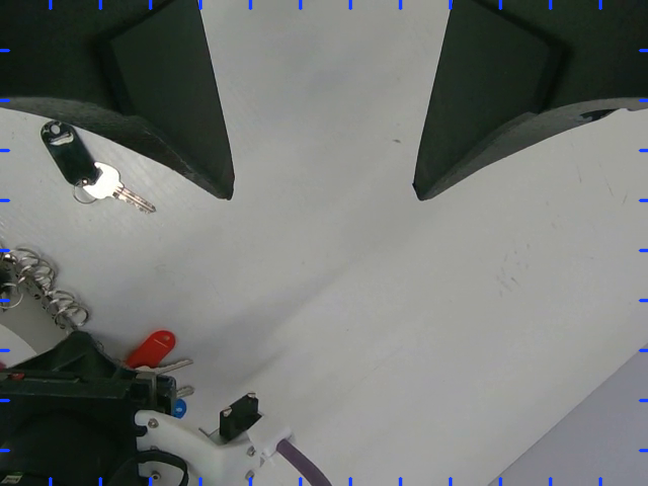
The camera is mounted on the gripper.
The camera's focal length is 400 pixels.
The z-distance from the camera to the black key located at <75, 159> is 277 mm.
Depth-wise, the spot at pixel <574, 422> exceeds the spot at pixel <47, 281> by 196 mm.
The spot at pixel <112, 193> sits 293 mm from the camera.
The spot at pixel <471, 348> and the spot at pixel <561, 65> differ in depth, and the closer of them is the spot at pixel <561, 65>.
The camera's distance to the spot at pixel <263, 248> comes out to 337 mm.
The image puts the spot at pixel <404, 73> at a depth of 333 mm.
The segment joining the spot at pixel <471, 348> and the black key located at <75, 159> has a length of 409 mm.
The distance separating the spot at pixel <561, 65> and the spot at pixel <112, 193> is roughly 301 mm.
